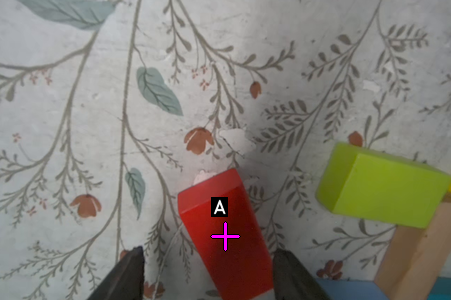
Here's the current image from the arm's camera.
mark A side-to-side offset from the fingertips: Right 5 mm
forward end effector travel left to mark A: 11 mm
